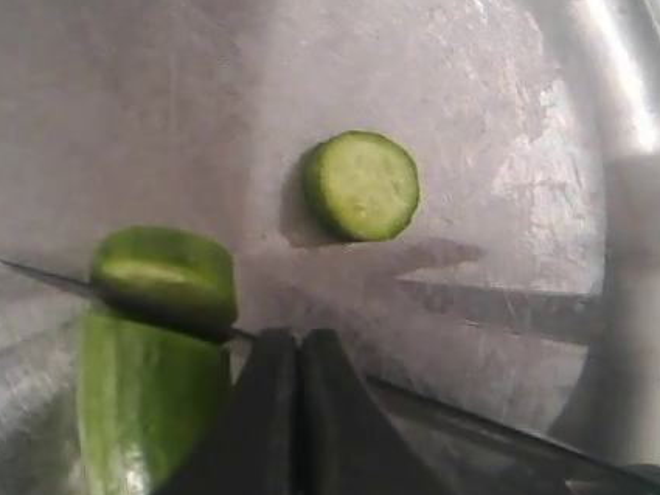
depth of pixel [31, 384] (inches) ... 4.5
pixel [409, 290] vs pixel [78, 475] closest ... pixel [78, 475]
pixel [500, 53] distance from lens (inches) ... 6.6
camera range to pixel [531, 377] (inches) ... 6.4
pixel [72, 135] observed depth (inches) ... 4.8
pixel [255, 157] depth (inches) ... 5.4
